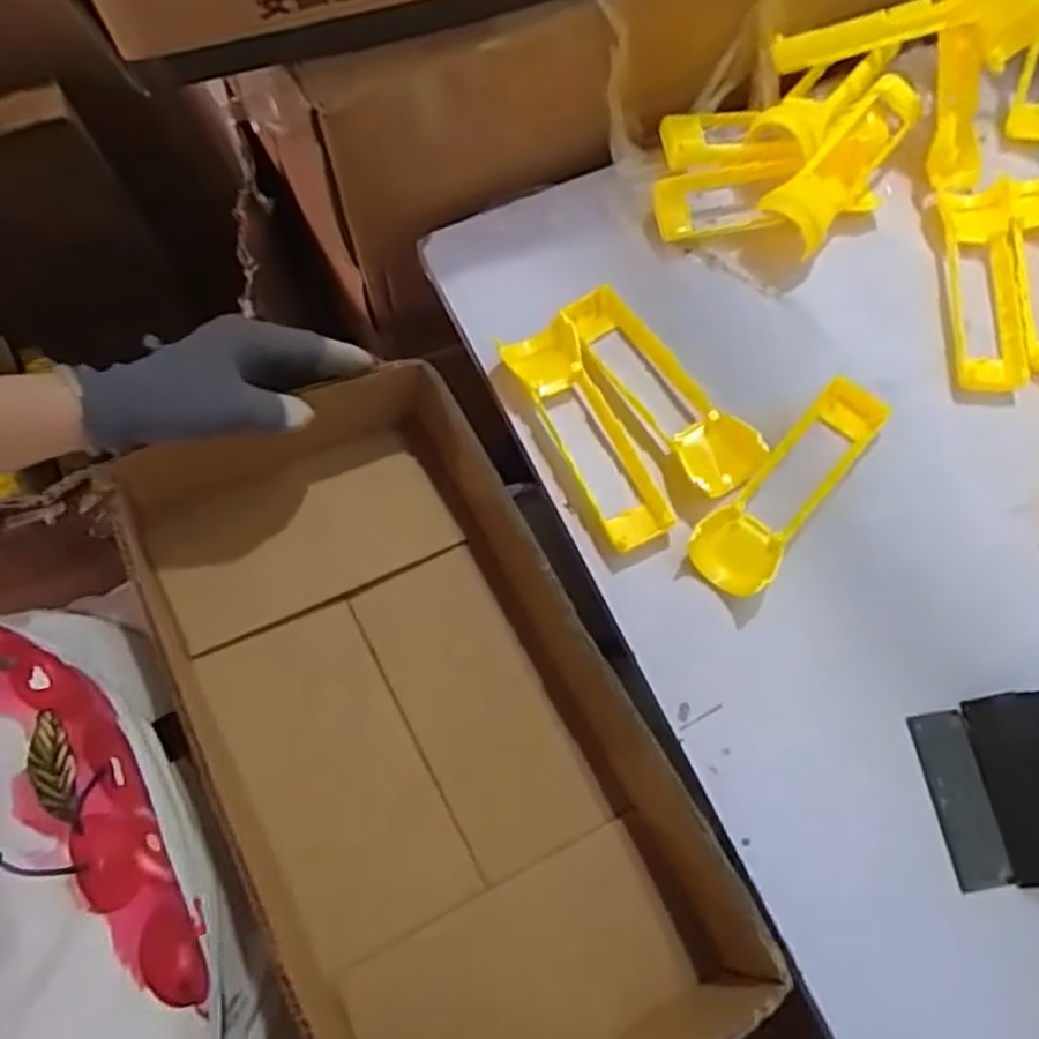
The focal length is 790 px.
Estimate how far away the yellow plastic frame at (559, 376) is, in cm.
50.8
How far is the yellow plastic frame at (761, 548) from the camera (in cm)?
49.3
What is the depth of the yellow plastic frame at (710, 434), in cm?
51.9
